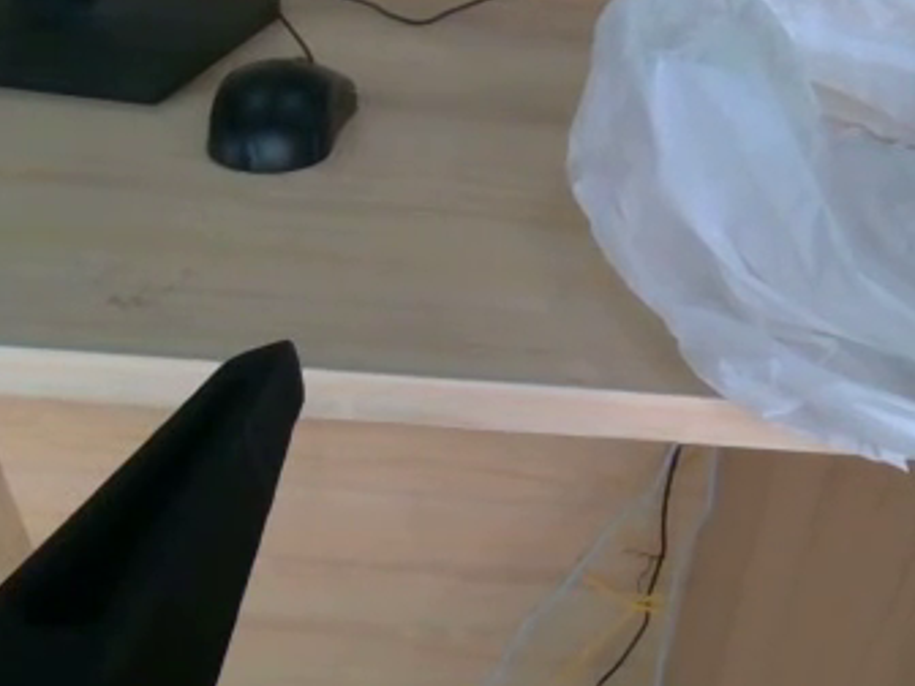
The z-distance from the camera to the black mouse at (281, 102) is thirty-six centimetres.
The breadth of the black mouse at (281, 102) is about six centimetres.
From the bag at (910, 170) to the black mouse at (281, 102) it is twenty-six centimetres.
